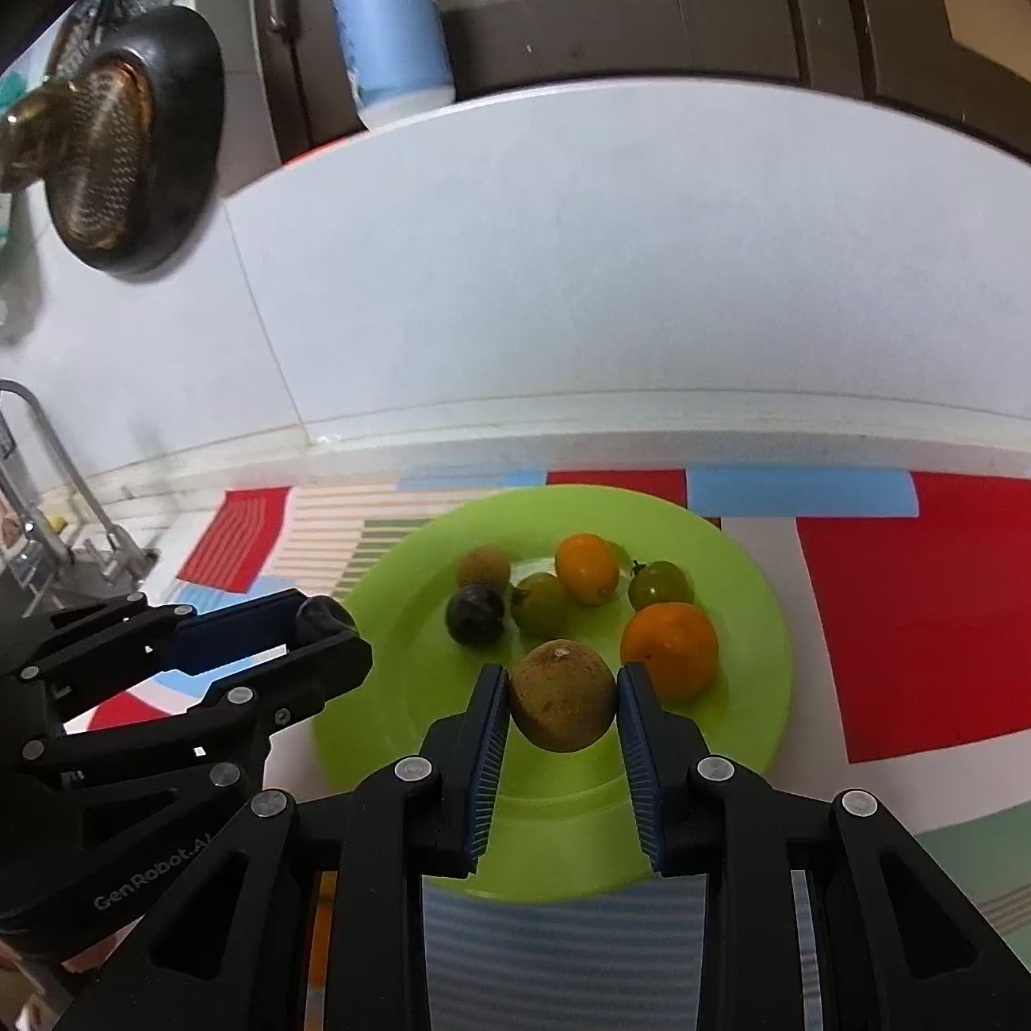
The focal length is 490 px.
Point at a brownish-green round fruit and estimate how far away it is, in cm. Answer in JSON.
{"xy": [561, 685], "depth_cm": 10.6}
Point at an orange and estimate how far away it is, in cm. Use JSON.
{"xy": [672, 638], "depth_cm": 18.0}
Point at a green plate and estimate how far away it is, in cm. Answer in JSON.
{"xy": [561, 839], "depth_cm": 15.3}
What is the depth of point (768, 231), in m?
0.200
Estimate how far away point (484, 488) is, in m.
0.306
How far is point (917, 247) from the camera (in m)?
0.180
